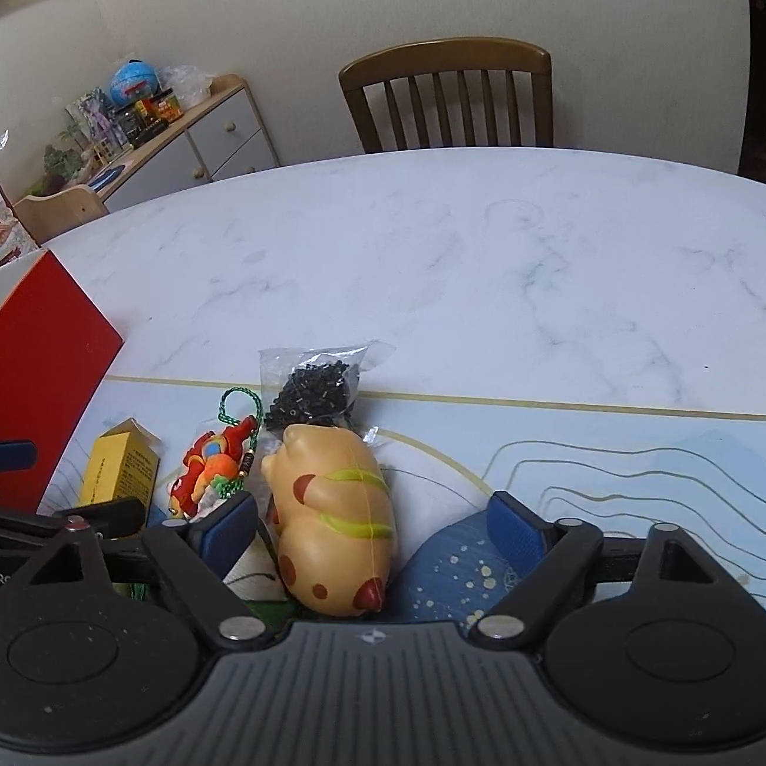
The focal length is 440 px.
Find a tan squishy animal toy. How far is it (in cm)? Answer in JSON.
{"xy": [329, 509], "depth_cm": 15.0}
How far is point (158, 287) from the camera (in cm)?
36.8
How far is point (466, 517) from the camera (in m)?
0.182
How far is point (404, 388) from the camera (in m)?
0.230
